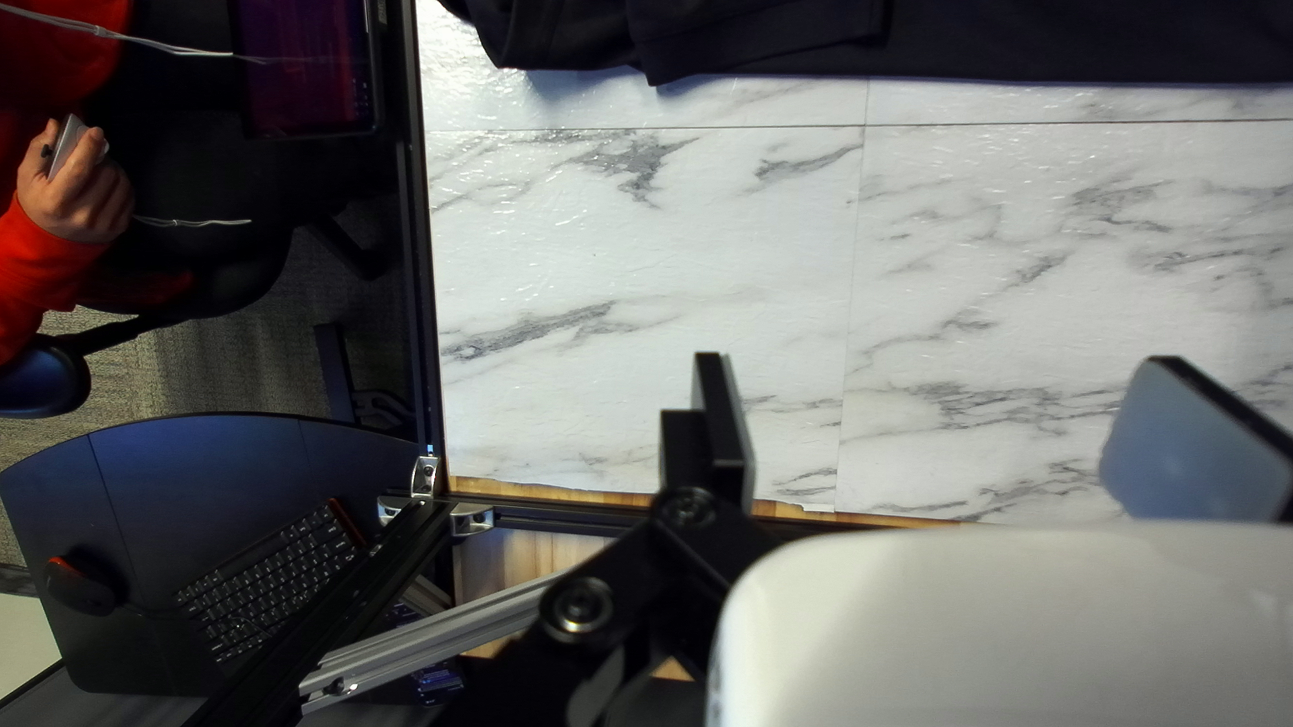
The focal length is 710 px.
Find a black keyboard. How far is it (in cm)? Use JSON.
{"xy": [240, 602], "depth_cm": 88.3}
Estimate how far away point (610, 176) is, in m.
0.50
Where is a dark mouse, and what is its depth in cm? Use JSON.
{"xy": [74, 586], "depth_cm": 92.3}
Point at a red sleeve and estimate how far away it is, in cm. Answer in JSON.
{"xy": [47, 261], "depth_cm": 71.7}
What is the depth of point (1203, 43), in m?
0.41
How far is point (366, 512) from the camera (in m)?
0.83
